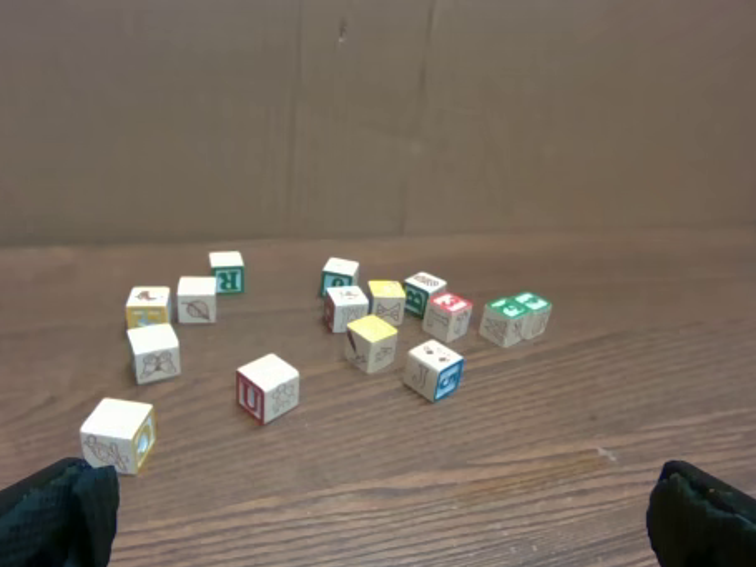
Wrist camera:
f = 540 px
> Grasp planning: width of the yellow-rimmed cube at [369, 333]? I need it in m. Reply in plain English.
From the image, the width of the yellow-rimmed cube at [369, 333] is estimated at 0.039 meters.
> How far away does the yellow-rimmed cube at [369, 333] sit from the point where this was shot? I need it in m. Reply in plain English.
From the viewpoint of this photo, the yellow-rimmed cube at [369, 333] is 0.415 meters away.
